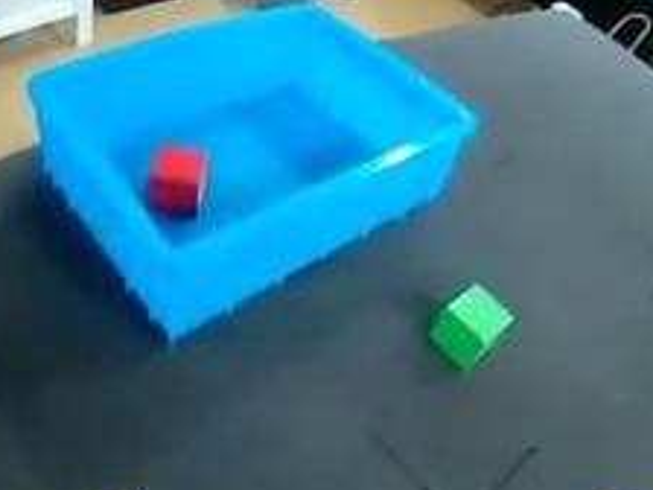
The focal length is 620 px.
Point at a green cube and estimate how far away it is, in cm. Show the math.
Pixel: (473, 319)
Endpoints: (443, 352), (496, 299)
Span in the image = √((496 − 443)² + (352 − 299)²) = 75 px
Actual span ≈ 4.2 cm
Distance from the camera = focal length × actual span / span in the image = 620 × 4.2 / 75 = 34.7 cm
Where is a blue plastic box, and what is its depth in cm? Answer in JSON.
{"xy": [325, 138], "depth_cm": 43.2}
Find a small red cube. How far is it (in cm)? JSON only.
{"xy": [176, 182], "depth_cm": 33.0}
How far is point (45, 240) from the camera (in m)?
0.322
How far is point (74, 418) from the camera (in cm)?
26.4
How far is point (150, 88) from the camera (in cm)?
36.4
